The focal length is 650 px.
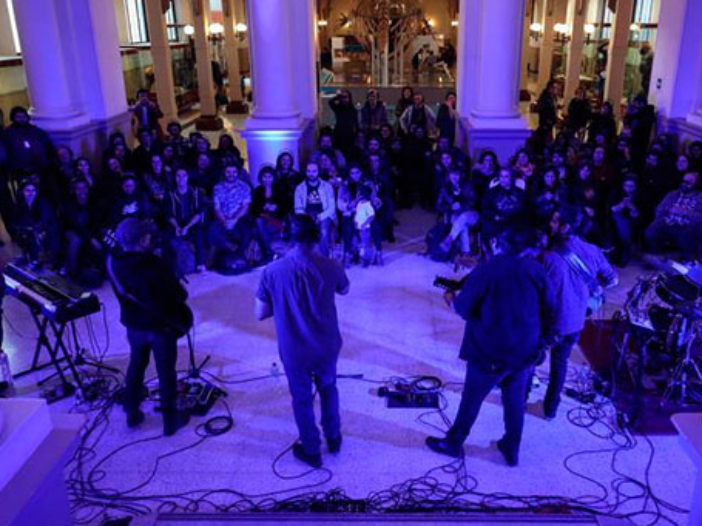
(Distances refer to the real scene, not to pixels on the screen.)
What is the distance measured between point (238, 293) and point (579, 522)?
4.77 metres

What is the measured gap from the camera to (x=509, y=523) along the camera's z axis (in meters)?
3.34

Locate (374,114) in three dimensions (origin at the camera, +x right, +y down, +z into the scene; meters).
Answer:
(0.42, -2.64, 11.64)

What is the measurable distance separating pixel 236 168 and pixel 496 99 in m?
4.09

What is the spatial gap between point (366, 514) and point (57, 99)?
840 cm

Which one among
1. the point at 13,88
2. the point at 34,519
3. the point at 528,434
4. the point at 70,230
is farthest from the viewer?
the point at 13,88

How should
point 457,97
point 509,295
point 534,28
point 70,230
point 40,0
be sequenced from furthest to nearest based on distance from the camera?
point 534,28, point 457,97, point 40,0, point 70,230, point 509,295

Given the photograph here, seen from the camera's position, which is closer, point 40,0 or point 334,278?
point 334,278

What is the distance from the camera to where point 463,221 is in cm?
761

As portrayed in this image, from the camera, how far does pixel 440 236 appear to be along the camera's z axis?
8.22 meters

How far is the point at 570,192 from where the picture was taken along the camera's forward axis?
776 cm

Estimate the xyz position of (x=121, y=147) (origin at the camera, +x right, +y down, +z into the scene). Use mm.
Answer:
(-3115, -1574, 9047)

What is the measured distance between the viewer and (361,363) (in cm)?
582

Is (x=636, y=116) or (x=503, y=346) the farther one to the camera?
(x=636, y=116)

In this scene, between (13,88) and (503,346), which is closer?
(503,346)

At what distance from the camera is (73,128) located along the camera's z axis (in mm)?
9570

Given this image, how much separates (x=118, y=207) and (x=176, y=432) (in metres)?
3.58

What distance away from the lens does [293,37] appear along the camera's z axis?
11408 millimetres

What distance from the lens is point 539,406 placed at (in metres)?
5.14

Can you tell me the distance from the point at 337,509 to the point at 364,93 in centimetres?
1233

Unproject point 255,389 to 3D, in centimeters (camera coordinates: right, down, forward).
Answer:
(-79, 104, 546)

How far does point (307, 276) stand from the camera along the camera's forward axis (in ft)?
13.2

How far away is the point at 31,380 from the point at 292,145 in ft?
16.1
